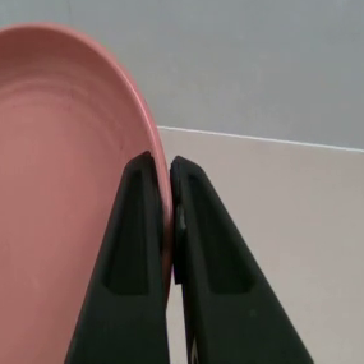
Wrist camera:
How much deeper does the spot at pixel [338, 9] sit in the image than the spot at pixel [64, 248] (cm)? About 47.3 cm
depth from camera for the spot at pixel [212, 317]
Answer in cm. About 7.5 cm
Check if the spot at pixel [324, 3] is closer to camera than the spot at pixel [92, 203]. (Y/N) N
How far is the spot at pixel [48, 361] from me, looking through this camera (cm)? About 13.6 cm
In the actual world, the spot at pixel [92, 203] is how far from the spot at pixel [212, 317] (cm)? About 7.6 cm
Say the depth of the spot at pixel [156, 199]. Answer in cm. About 10.4 cm
